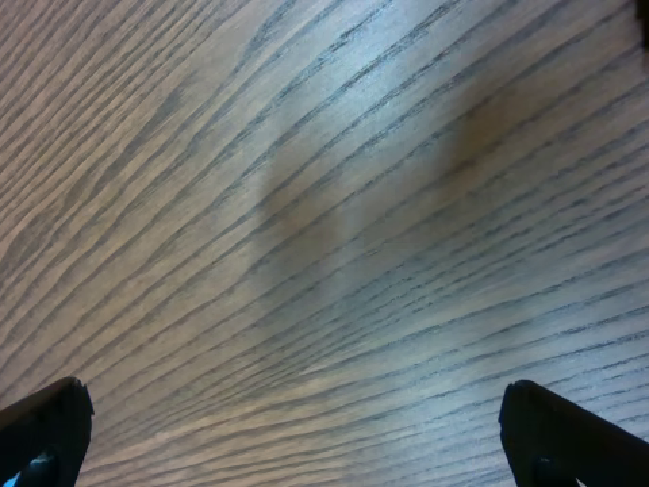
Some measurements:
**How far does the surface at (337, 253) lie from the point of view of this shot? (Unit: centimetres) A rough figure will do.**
Approximately 16 centimetres

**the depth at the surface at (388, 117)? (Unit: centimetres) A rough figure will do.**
Approximately 14 centimetres

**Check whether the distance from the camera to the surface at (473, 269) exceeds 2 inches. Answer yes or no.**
Yes

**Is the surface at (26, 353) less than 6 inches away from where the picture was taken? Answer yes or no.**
No

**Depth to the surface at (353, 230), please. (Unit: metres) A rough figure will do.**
Approximately 0.16 metres

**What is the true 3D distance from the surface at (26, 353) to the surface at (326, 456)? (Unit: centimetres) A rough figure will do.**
Approximately 16 centimetres

